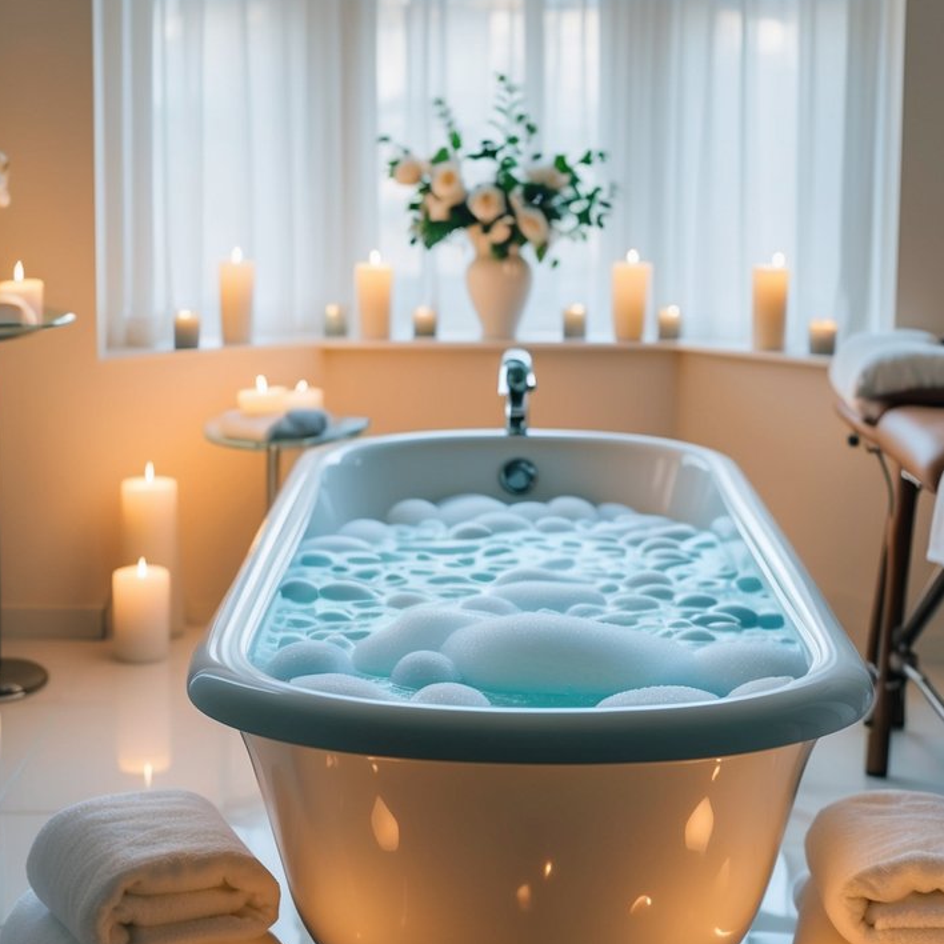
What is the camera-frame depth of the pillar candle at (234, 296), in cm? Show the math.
Edges: (236, 248), (236, 345)
Actual size across the line of sight ≈ 23.2 cm
Size in pixels = 345 - 248 = 97 px
Focal length ≈ 1790 px
Distance = focal length * actual size / size in pixels = 1790 * 23.2 / 97 = 428.1 cm
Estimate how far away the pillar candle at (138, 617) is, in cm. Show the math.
Edges: (141, 557), (141, 664)
Actual size across the line of sight ≈ 23.6 cm
Size in pixels = 664 - 557 = 107 px
Distance = focal length * actual size / size in pixels = 1790 * 23.6 / 107 = 394.8 cm
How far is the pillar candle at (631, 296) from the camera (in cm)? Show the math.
Edges: (631, 249), (631, 343)
Actual size across the line of sight ≈ 23.2 cm
Size in pixels = 343 - 249 = 94 px
Distance = focal length * actual size / size in pixels = 1790 * 23.2 / 94 = 441.8 cm
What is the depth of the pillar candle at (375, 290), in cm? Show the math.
Edges: (372, 250), (372, 342)
Actual size across the line of sight ≈ 22.3 cm
Size in pixels = 342 - 250 = 92 px
Distance = focal length * actual size / size in pixels = 1790 * 22.3 / 92 = 433.9 cm
